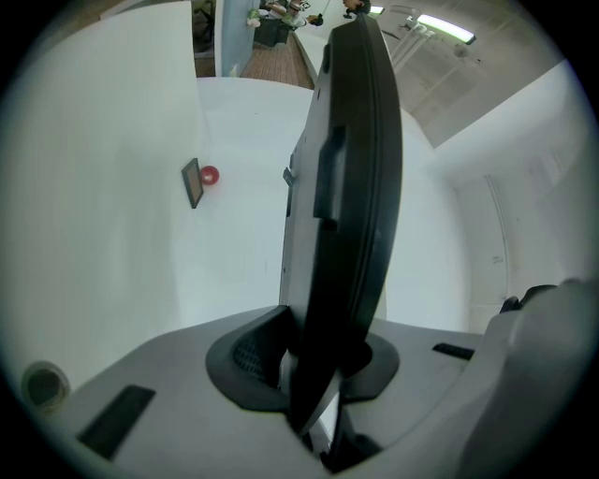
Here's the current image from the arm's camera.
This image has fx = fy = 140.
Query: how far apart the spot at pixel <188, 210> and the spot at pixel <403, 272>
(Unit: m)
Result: 0.946 m
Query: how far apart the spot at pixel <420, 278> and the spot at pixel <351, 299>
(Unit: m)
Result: 0.837 m
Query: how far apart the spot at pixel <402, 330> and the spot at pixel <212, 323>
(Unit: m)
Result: 0.112 m
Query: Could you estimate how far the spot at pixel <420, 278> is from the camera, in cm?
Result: 59.4 cm
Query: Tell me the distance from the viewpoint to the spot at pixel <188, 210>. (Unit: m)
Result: 0.458 m
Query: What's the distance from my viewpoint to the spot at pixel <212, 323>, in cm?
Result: 7.1 cm
